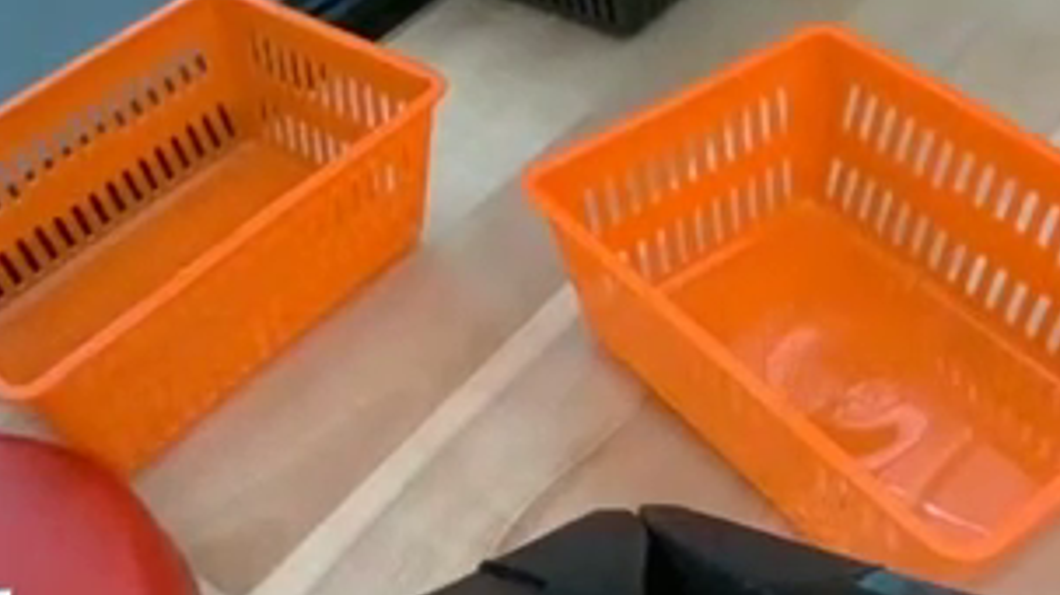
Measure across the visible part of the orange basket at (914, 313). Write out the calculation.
True size ~ 11.1 cm
Edges: (722, 450), (1021, 130)
Size in the image = sqrt((1021 - 722)**2 + (450 - 130)**2) = 438 px
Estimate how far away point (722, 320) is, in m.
0.331
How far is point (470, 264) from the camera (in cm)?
35.8
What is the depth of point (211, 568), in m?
0.292
